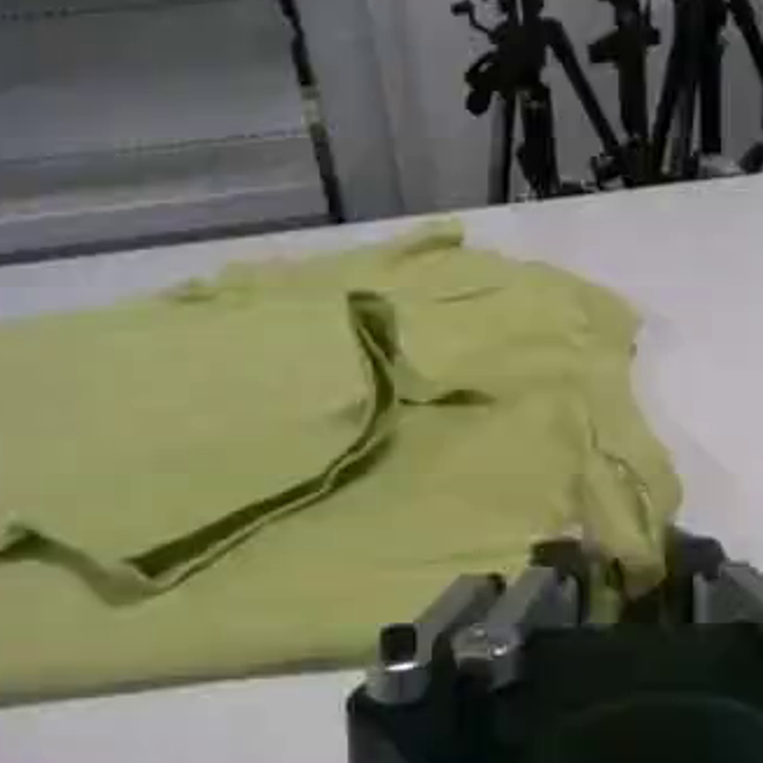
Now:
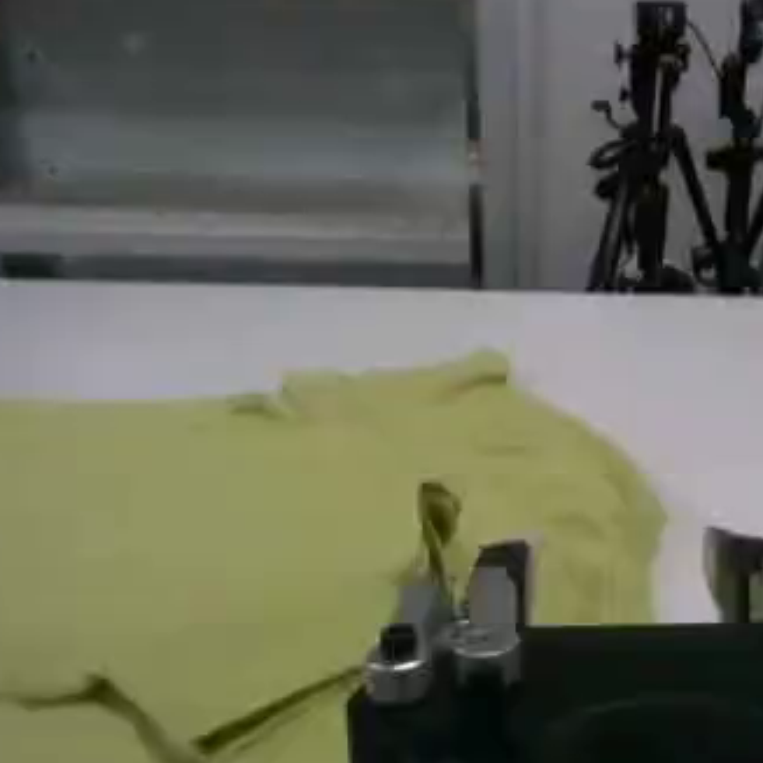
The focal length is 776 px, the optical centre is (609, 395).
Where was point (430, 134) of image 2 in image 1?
[276, 72]
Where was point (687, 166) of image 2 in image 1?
[569, 64]
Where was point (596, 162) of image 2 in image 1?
[472, 76]
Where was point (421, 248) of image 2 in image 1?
[272, 204]
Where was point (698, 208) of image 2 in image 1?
[590, 111]
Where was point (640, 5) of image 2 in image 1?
out of view
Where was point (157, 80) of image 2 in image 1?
out of view
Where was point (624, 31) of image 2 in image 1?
out of view
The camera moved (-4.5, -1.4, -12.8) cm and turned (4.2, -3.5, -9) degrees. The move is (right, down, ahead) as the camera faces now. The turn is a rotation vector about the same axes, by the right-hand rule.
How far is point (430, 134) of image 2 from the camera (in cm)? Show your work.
In image 1: (276, 72)
Lens distortion: small
Without the rotation = (276, 72) rotated by (-4.2, 3.5, 9) degrees = (386, 101)
Disparity in x = 386 - 430 = -44 px
Pixels from centre = 386 - 609 = -223 px
Depth = (focal length * move right - pixels from centre * move ahead) / disparity = (776 * (-4.5) - (-223) * (-12.8)) / (-44) = (-3492 - 2854.4) / (-44) = -6346.4 / (-44) = 144.2 cm
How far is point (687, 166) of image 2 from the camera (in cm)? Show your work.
In image 1: (569, 64)
Lens distortion: small
Without the rotation = (569, 64) rotated by (-4.2, 3.5, 9) degrees = (663, 130)
Disparity in y = 130 - 166 = -36 px
Pixels from centre = 130 - 395 = -265 px
Depth = (focal length * move down - pixels from centre * move ahead) / disparity = (776 * (-1.4) - (-265) * (-12.8)) / (-36) = (-1086.4 - 3392) / (-36) = -4478.4 / (-36) = 124.4 cm
